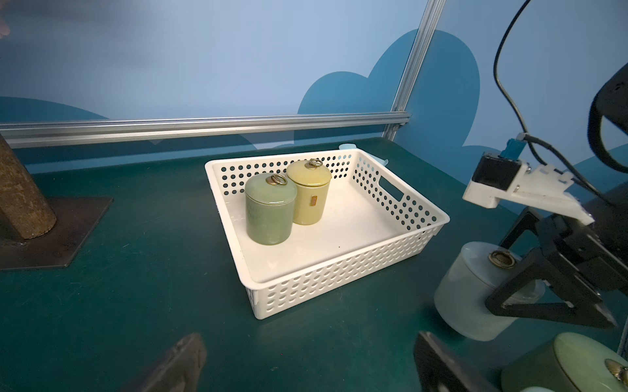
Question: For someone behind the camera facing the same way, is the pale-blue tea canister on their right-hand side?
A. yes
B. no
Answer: A

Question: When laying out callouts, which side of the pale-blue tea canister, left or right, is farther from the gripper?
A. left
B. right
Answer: B

